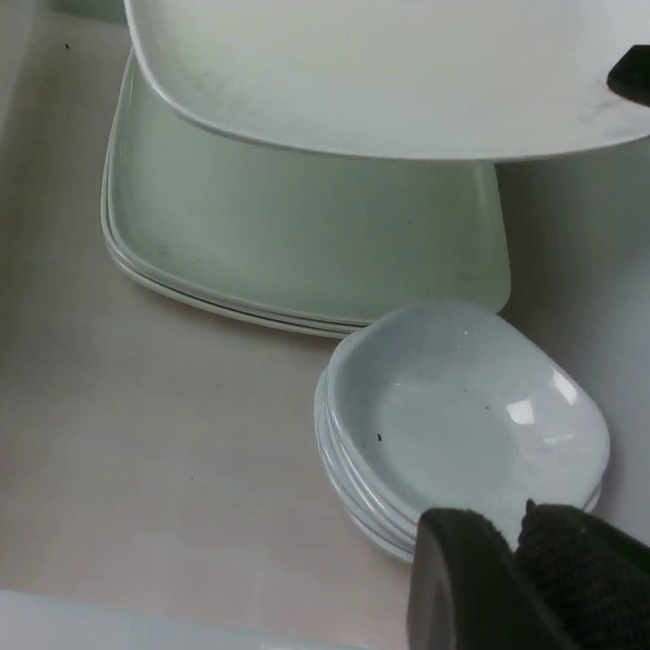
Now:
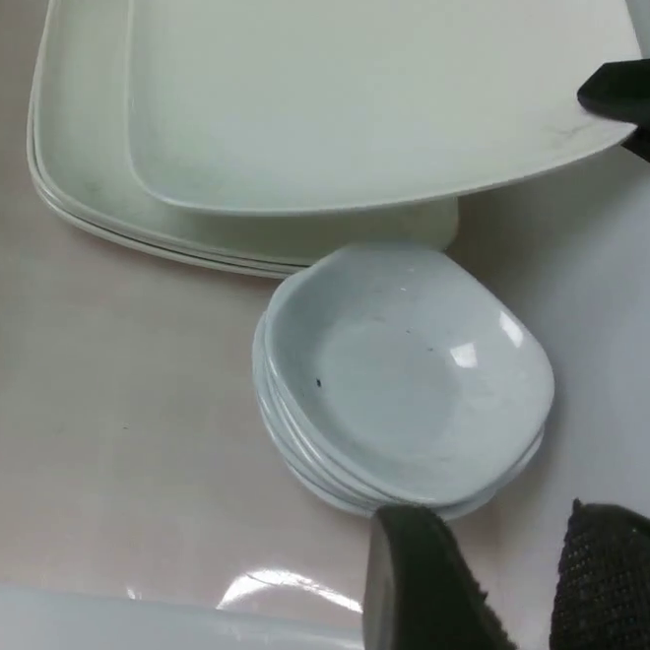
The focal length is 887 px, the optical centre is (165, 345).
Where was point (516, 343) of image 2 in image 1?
[570, 401]
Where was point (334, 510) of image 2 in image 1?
[398, 562]
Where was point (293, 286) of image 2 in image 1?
[352, 345]
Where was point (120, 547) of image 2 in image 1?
[188, 591]
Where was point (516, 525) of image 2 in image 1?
hidden
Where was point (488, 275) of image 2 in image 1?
[541, 339]
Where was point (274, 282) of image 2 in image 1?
[333, 341]
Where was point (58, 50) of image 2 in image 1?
[131, 127]
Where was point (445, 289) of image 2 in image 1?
[500, 350]
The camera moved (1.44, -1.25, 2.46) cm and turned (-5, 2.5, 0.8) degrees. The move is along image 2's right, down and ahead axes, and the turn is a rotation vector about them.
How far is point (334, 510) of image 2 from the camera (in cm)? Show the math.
In image 1: (398, 562)
Lens distortion: small
With the camera's turn undone = (398, 562) rotated by (5, -2.5, -0.8) degrees = (356, 477)
Shift in y = 477 - 510 = -33 px
Pixels from centre = 477 - 345 = 132 px
Depth = (focal length × move down - pixels from centre × move ahead) / shift = (887 × (-1.25) - 132 × 2.46) / (-33) = (-1108.75 - 324.72) / (-33) = -1433.47 / (-33) = 43.4 cm
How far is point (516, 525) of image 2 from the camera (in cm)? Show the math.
In image 1: hidden, so can't triangulate
Depth by eye ≈ 43.9 cm
